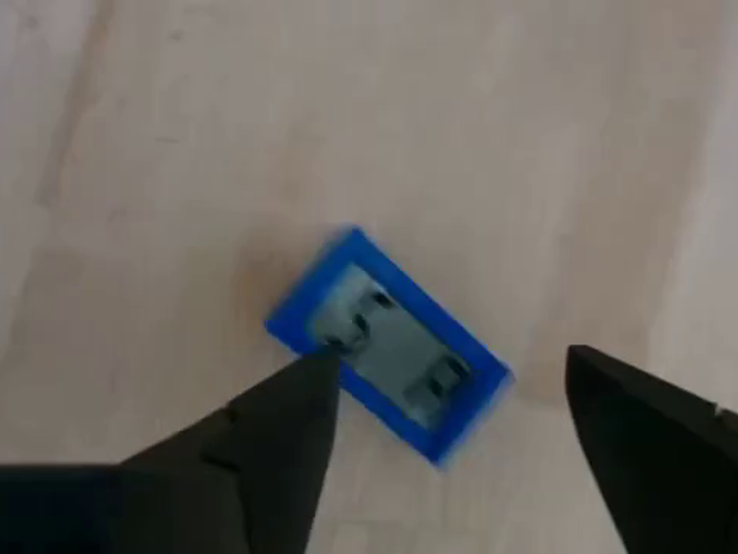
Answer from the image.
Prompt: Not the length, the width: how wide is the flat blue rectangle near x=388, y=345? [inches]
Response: 1.3 in

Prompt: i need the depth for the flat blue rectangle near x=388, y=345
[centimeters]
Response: 13.5 cm

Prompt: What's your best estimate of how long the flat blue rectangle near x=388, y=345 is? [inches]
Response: 2.5 in

